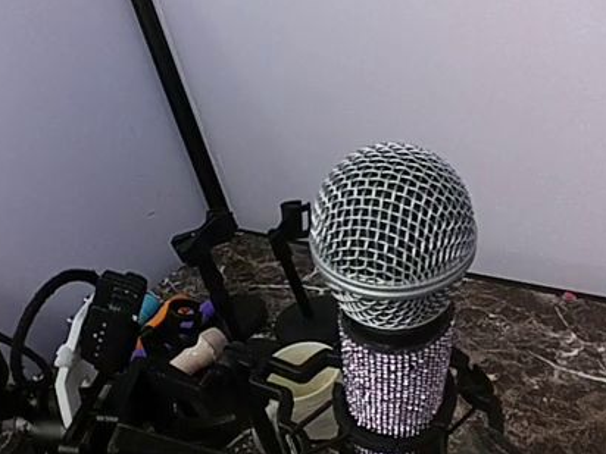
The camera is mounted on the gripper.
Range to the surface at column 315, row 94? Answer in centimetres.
The camera is 78.1 centimetres from the surface at column 315, row 94.
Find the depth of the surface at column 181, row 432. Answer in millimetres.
Maybe 303 millimetres.
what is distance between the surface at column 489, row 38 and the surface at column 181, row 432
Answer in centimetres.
approx 53.6 centimetres
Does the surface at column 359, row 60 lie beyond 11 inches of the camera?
Yep
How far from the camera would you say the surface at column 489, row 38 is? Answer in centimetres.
Close to 55.7 centimetres.
